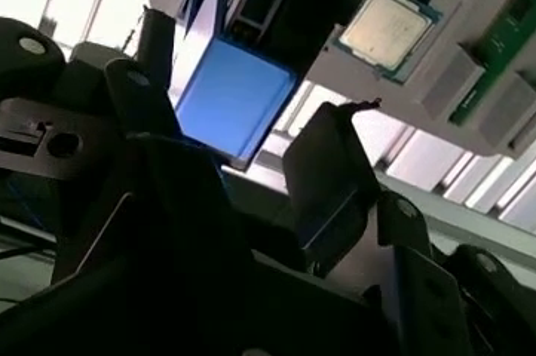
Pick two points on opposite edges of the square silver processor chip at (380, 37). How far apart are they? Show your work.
Real size ≈ 3.3 cm
Edge pixels: (365, 60), (406, 0)
Size in pixels = sqrt((406 - 365)^2 + (60 - 0)^2) = 73 px
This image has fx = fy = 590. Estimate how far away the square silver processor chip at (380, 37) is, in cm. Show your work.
Depth = focal length * real size / size in pixels = 590 * 3.3 / 73 = 26.7 cm
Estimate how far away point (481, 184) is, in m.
0.337
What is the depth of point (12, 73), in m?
0.096
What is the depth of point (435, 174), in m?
0.333
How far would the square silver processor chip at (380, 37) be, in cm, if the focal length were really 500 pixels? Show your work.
Depth = focal length * real size / size in pixels = 500 * 3.3 / 73 = 22.6 cm
